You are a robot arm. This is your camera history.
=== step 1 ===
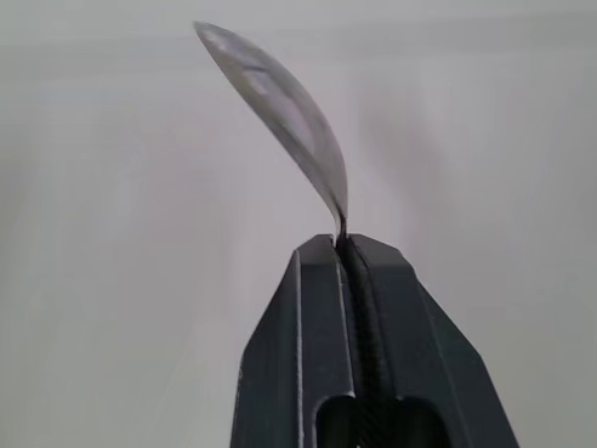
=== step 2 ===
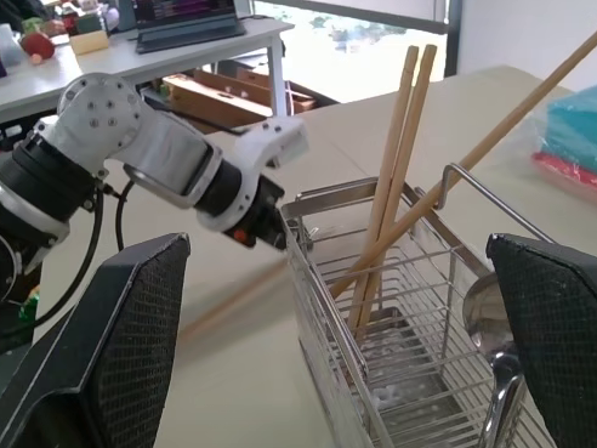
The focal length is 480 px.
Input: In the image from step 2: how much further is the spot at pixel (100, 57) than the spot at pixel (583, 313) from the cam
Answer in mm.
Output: 1268 millimetres.
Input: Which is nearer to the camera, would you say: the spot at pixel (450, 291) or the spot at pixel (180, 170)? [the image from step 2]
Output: The spot at pixel (450, 291).
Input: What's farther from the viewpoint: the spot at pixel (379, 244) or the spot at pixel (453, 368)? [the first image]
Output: The spot at pixel (379, 244).
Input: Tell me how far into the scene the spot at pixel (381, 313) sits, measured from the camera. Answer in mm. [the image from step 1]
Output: 68 millimetres.
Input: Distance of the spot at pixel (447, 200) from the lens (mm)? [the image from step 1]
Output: 151 millimetres.
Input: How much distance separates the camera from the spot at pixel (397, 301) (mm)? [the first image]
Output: 70 millimetres.
